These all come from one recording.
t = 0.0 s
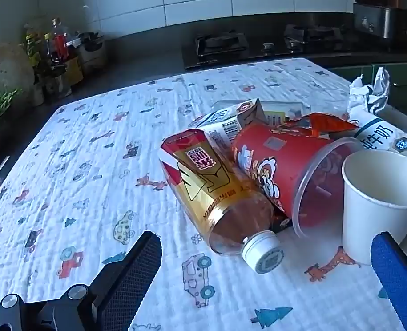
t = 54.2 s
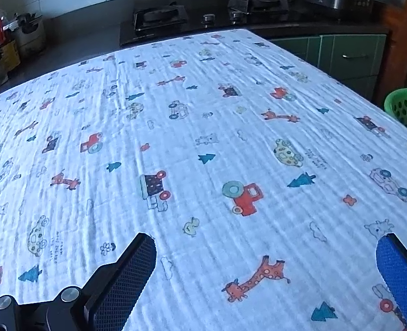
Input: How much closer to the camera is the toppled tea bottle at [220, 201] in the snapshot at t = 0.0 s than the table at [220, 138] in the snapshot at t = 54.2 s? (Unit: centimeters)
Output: 11.0 centimeters
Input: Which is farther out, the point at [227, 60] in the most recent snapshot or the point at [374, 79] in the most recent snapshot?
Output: The point at [374, 79] in the most recent snapshot
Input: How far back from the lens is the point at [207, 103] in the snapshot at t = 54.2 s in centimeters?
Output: Approximately 39.6 centimeters
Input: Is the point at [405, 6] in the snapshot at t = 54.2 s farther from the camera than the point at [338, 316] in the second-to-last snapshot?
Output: Yes
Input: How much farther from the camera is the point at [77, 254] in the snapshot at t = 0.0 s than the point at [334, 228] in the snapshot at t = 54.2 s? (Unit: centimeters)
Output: 6.7 centimeters
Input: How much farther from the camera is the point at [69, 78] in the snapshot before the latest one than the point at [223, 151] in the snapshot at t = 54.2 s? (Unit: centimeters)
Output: 62.3 centimeters
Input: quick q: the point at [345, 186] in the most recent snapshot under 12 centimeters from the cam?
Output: No
